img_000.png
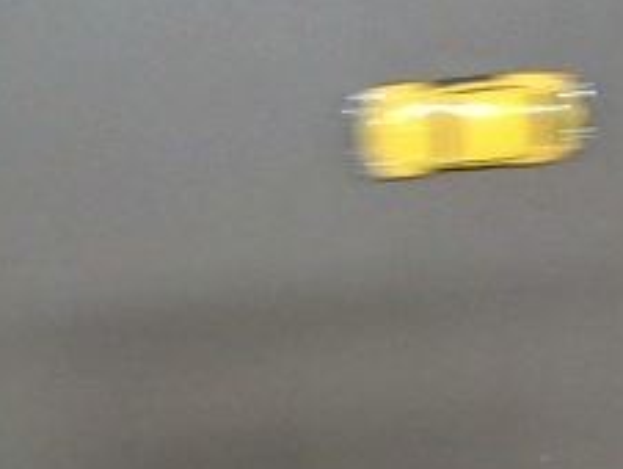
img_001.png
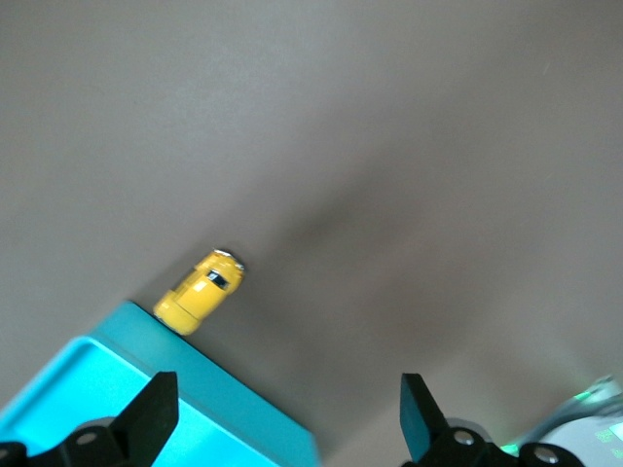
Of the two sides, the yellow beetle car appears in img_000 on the right.
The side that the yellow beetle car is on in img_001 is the left.
